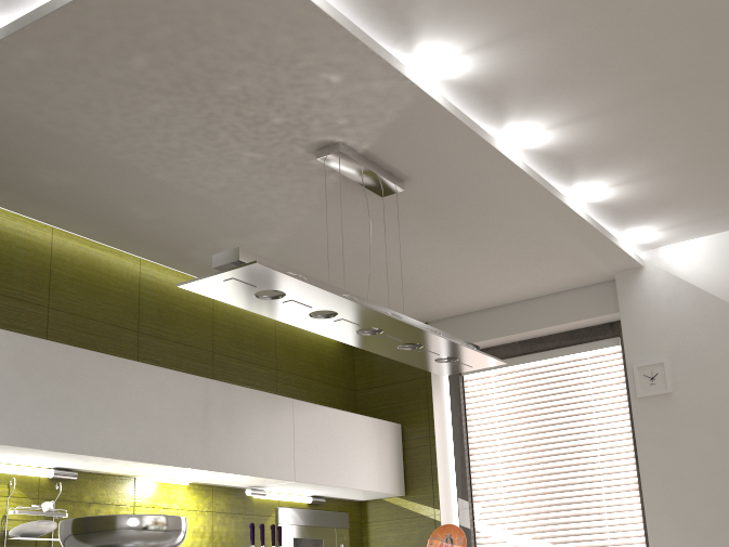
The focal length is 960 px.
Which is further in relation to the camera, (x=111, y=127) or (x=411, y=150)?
(x=411, y=150)

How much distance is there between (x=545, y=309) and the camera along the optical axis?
550cm

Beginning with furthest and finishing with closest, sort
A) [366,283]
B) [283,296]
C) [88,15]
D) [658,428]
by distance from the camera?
[366,283] > [658,428] > [283,296] > [88,15]

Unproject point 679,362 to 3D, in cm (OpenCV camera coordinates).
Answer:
(162, 45, 486)

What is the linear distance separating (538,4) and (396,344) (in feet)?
4.68

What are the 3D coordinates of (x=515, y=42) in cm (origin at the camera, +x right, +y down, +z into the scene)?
(50, -76, 320)

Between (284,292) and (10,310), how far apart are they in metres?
1.46

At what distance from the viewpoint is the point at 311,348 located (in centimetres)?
581

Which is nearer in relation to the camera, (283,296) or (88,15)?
(88,15)

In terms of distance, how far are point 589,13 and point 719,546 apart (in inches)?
109

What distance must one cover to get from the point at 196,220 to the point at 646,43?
6.71ft

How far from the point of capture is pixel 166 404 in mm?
4228

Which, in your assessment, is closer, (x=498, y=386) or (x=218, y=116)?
(x=218, y=116)

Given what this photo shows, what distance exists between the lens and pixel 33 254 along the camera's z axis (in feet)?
13.9

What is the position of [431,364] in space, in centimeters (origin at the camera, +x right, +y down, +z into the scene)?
(29, 39, 412)

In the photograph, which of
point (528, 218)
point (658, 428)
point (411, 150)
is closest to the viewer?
point (411, 150)

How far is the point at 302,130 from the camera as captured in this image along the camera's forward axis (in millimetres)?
3529

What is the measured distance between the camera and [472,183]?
4019 millimetres

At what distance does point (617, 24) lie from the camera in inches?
123

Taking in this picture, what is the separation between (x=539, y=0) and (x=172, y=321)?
104 inches

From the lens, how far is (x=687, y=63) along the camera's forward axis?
336 cm

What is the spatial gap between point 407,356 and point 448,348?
20 cm

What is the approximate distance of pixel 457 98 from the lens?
3525 millimetres
